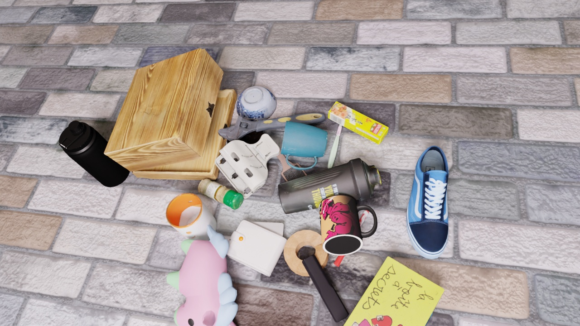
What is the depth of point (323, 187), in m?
0.875
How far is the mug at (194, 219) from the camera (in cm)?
93.1
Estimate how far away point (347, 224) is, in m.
0.823
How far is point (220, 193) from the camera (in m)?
0.968
